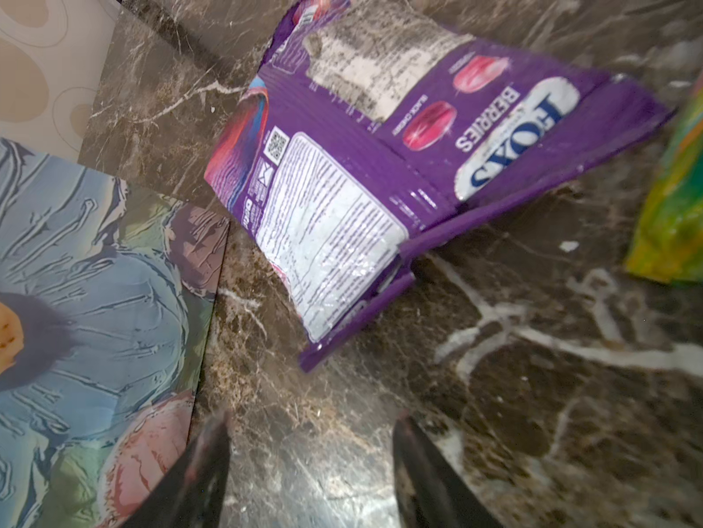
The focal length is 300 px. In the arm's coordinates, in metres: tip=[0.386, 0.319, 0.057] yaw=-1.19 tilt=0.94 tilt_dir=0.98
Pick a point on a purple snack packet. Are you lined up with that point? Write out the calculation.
Purple snack packet: pixel (388, 112)
Going straight down, the gripper lands at: (365, 408)
Gap right in the image ≈ 0.033 m
Gap up in the image ≈ 0.099 m
Image right, in the arm's axes = (cos(yaw), sin(yaw)) = (cos(-1.19), sin(-1.19)) = (0.372, -0.928)
Image up, in the arm's axes = (-sin(yaw), cos(yaw)) = (0.928, 0.372)
Move = gap right · image right + gap up · image up = 0.033 · (0.372, -0.928) + 0.099 · (0.928, 0.372) = (0.104, 0.006) m
New position = tip + move = (0.386, 0.319) + (0.104, 0.006) = (0.490, 0.325) m
Length of the move = √(0.104² + 0.006²) = 0.104 m
Lined up (within 0.02 m)? 0.104 ≥ 0.02, so no
